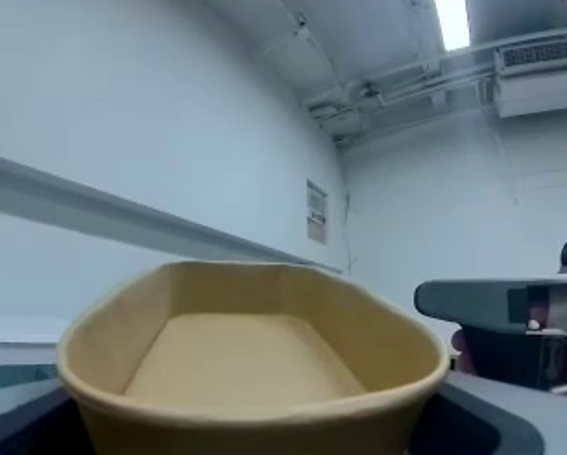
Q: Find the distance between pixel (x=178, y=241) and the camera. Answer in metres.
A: Roughly 1.446 m from the viewpoint.
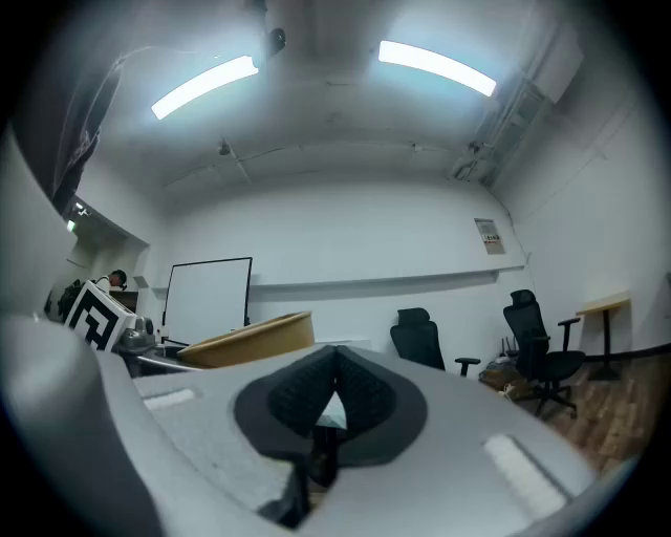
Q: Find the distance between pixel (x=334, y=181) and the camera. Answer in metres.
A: Roughly 1.942 m from the viewpoint.
